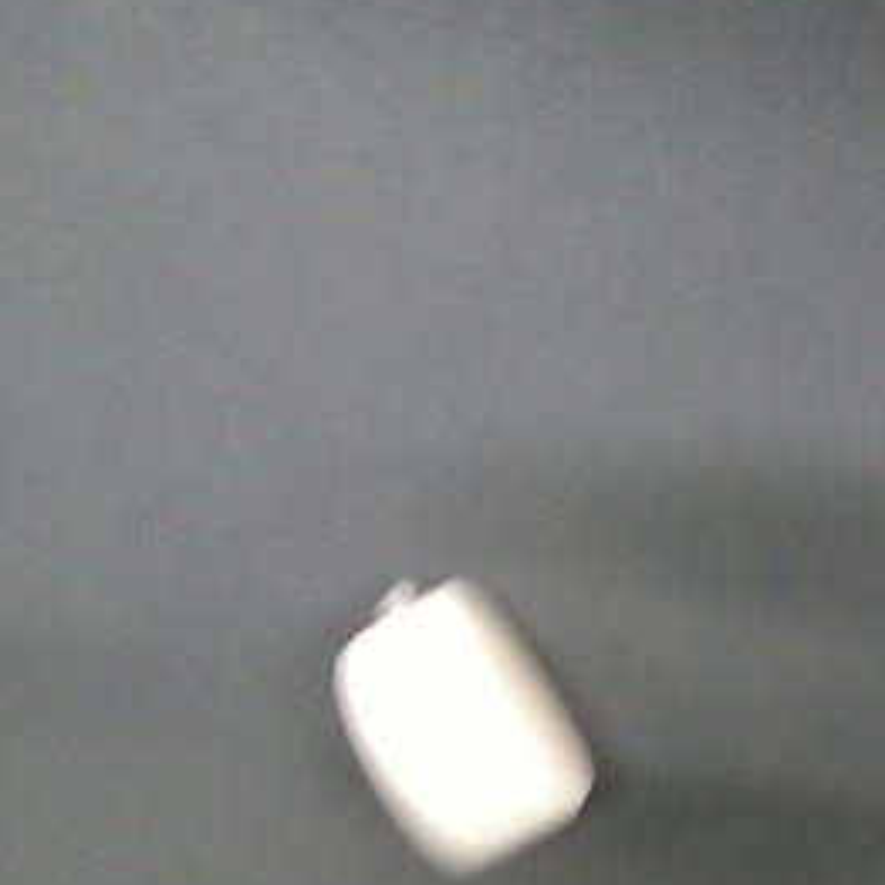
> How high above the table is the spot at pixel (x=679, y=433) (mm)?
approximately 0 millimetres
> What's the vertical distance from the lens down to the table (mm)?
approximately 309 millimetres
